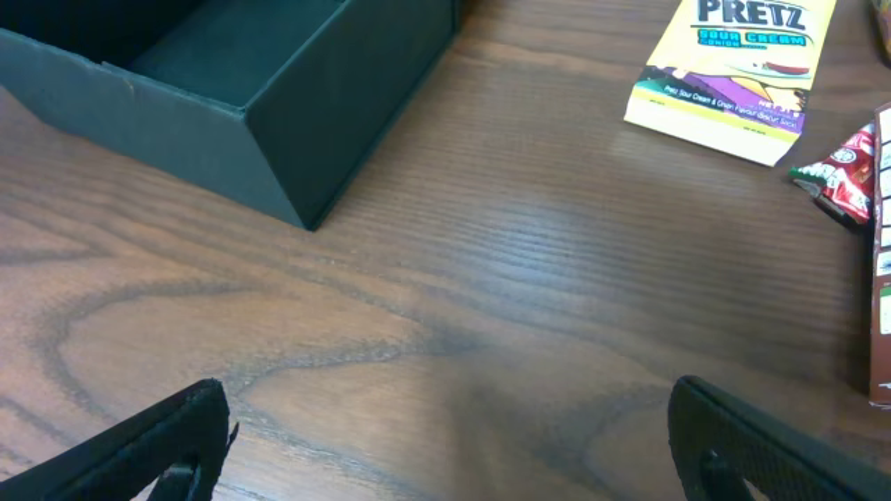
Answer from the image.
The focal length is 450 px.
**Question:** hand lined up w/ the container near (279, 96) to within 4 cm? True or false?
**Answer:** false

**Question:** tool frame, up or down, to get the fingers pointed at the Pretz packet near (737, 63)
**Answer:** up

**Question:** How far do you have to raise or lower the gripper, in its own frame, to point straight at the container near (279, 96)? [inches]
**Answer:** 2.1 in up

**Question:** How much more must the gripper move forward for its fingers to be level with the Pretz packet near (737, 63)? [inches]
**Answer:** 7.1 in

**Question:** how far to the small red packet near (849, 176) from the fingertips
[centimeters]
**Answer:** 23.1 cm

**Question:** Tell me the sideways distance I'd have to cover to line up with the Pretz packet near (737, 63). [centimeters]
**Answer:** 15.3 cm to the right

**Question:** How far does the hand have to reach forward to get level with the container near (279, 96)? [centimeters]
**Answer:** 10.8 cm

